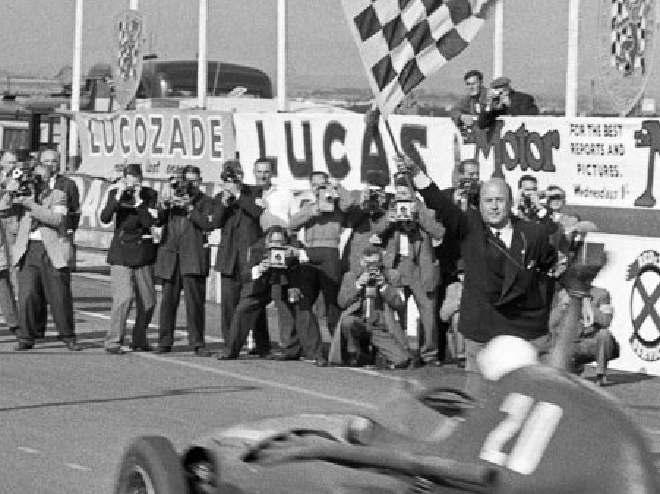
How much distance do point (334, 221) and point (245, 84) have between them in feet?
71.7

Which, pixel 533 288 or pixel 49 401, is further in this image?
pixel 49 401

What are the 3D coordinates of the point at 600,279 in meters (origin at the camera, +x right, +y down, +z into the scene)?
(2.65, 0.32, 18.15)

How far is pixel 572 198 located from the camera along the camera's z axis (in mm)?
19012

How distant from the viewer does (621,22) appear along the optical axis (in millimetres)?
21375

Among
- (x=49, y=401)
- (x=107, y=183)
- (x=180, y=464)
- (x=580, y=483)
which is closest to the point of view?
(x=580, y=483)

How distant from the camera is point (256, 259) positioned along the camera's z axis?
61.0ft

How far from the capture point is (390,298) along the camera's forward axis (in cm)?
1820

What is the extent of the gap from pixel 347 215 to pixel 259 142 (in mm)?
5156

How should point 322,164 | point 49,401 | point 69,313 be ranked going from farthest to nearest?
point 322,164, point 69,313, point 49,401

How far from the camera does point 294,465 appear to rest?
7.43 meters

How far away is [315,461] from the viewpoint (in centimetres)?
733

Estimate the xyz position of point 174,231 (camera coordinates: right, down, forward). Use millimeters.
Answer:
(-1619, -160, 19262)

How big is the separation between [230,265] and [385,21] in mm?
4314

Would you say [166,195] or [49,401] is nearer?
[49,401]

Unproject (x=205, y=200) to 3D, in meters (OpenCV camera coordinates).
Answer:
(-1.30, -0.48, 19.31)

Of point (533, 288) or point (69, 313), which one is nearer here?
point (533, 288)

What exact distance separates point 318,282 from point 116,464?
7694 millimetres

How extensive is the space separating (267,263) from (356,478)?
11405 mm

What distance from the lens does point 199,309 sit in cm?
1901

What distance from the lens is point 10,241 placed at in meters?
19.5

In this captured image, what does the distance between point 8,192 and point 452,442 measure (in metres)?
12.6

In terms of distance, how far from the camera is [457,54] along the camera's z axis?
50.5 ft
